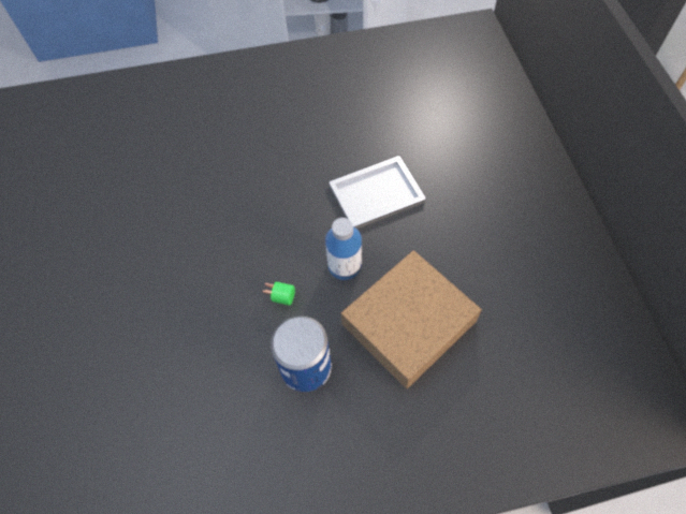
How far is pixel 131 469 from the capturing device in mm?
785

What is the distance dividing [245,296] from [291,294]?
7.8 centimetres

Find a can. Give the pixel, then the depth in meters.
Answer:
[302,353], 0.741 meters

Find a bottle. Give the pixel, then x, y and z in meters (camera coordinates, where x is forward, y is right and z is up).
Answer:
(344, 249), at (0.837, 0.002, 0.011)

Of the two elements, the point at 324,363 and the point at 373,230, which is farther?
the point at 373,230

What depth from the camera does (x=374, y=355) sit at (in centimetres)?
84.6

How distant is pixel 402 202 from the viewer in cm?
97.8

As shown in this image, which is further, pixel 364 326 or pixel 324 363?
pixel 364 326

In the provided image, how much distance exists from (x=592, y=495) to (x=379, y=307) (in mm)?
776

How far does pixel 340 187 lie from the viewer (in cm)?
99.7

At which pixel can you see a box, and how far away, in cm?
(410, 318), 82.9 cm

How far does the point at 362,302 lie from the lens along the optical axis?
2.768 feet

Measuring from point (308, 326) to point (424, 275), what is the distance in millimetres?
208

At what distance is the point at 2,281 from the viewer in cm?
93.1

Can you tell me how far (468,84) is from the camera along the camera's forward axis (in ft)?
3.647

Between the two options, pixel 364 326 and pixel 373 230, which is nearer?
pixel 364 326

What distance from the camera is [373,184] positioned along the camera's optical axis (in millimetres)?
999

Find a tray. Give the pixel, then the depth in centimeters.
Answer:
[377, 192], 99.0 centimeters

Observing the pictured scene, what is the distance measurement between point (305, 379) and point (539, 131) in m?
0.636

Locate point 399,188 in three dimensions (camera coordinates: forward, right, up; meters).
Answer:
(0.993, 0.099, 0.119)

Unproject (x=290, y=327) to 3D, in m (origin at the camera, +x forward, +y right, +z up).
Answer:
(0.759, -0.069, -0.093)
